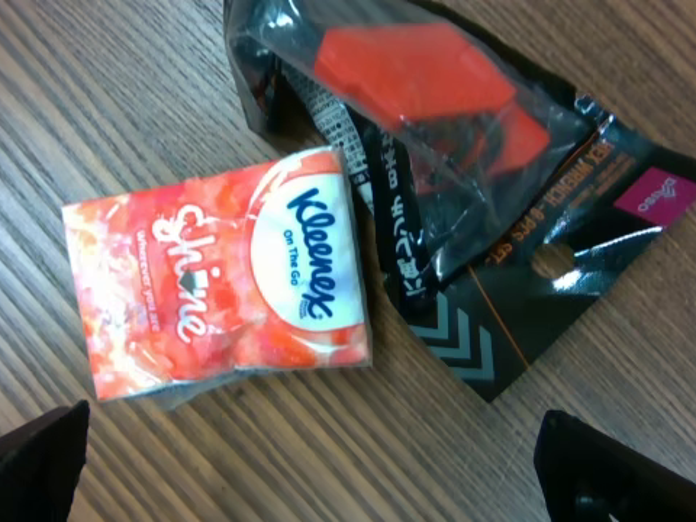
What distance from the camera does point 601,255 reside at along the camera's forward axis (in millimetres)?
120

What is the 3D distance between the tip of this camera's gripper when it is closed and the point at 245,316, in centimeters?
3.1

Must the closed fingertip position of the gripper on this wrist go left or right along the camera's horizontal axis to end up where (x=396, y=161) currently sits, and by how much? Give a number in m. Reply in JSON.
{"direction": "right", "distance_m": 0.020}

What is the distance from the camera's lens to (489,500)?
14.4 cm

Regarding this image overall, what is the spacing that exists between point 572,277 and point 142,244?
105 mm

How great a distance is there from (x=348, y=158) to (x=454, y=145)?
0.096ft

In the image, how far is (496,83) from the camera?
11.4 centimetres

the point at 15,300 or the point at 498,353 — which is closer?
the point at 498,353

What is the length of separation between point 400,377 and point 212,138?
0.09m

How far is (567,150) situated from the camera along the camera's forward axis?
0.12 metres

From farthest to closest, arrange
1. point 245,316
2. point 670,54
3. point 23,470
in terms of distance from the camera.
point 670,54, point 245,316, point 23,470

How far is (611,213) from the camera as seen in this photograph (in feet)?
0.40

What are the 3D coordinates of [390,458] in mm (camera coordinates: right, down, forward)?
(13, 60, 144)

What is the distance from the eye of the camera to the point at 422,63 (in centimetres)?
10.8

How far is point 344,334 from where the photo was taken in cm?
11.1

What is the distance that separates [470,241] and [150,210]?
79 mm

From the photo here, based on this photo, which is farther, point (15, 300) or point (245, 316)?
point (15, 300)

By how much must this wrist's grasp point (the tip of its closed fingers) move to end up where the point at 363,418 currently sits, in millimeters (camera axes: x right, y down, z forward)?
(12, 13, 49)

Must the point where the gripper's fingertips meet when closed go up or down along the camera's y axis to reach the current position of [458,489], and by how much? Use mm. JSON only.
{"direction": "down", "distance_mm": 34}

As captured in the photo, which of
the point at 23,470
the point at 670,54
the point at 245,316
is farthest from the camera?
the point at 670,54

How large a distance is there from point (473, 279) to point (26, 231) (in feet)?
0.46

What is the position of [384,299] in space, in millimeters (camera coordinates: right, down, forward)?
(11, 11, 141)

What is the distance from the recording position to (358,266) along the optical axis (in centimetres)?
11.4

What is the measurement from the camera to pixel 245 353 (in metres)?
0.11

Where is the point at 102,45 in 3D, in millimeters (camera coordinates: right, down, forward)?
(-77, -67, 140)

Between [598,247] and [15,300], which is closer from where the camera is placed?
[598,247]

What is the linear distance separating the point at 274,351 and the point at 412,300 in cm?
3.7
